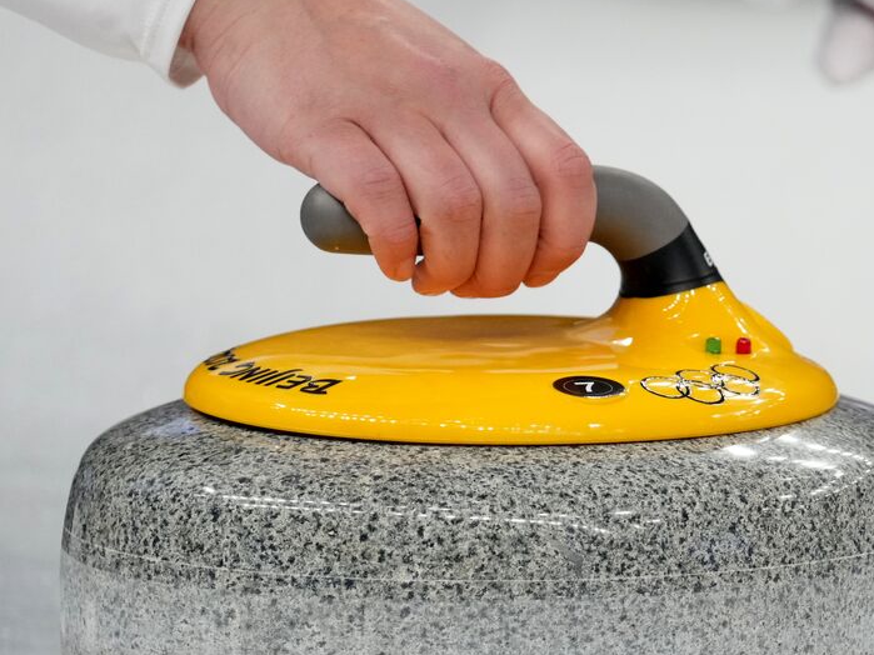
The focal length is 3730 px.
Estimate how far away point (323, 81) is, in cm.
121.9
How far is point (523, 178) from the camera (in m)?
1.195
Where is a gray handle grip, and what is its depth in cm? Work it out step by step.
Position in the image: (617, 231)
Edges: (298, 216), (704, 249)
Span in the image = √((704 − 298)² + (249 − 216)²) = 407 px
Physical span ≈ 13.6 cm
Distance from the camera = focal length × physical span ÷ span in the image = 3730 × 13.6 ÷ 407 = 124.6 cm
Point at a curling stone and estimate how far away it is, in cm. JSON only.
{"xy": [517, 569], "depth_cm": 114.7}
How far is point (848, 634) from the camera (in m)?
1.200
